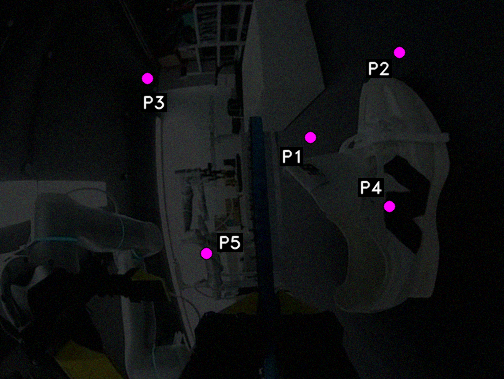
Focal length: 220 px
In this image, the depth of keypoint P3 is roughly 406 cm.
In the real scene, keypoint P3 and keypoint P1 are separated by 497 cm, point to point.
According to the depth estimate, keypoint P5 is 182 cm from the camera.
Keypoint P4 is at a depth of 18 cm.
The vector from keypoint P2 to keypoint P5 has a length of 189 cm.
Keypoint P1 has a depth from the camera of 55 cm.
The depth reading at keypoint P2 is 20 cm.
